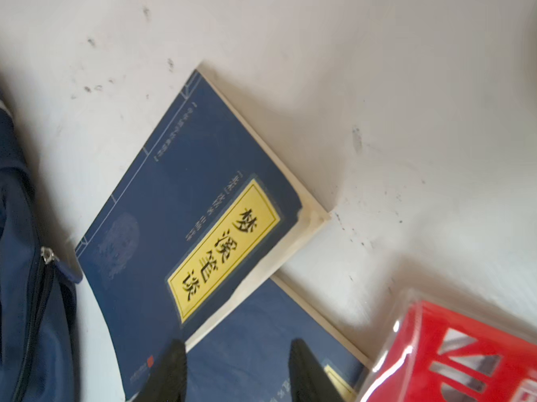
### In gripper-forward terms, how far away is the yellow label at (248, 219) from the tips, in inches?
3.3 in.

